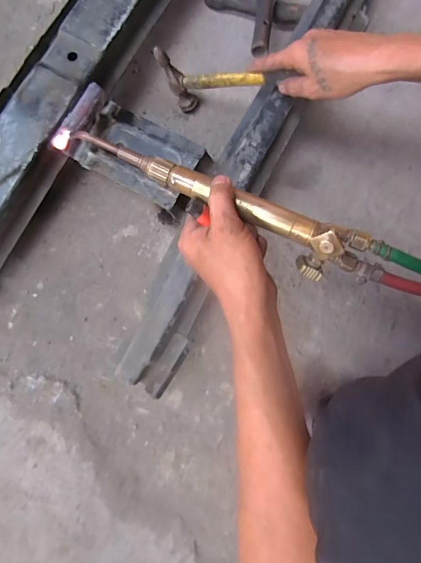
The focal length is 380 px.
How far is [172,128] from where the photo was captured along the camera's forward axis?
543 millimetres

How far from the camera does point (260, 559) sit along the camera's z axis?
298mm

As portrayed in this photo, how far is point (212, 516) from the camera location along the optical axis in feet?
1.747

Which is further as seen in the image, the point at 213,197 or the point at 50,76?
the point at 50,76

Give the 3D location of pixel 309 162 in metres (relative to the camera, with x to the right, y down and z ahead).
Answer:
(0.147, -0.186, 0.561)

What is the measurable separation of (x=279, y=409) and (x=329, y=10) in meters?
0.512

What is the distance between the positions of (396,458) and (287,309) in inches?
14.52

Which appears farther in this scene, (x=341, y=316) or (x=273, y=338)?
(x=341, y=316)

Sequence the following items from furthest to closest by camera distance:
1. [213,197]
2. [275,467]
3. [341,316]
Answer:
[341,316] → [213,197] → [275,467]

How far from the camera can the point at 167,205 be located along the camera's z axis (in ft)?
1.476

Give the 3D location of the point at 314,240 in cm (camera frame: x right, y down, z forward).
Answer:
(8.7, -4.1, 33.7)

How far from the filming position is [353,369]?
553mm

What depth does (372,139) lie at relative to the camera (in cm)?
57.8

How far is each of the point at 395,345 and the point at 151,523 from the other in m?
0.374

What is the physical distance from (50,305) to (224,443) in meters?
0.283

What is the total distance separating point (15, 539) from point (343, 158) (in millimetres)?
629

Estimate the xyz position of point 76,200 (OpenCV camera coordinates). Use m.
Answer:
(-0.197, -0.123, 0.523)

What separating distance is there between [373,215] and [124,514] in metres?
0.499

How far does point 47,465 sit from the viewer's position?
498 mm

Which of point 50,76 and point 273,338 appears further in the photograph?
point 50,76

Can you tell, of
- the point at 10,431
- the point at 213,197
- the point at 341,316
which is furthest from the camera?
the point at 341,316

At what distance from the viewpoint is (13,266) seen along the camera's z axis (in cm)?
50.6

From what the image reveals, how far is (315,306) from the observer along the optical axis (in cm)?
55.3
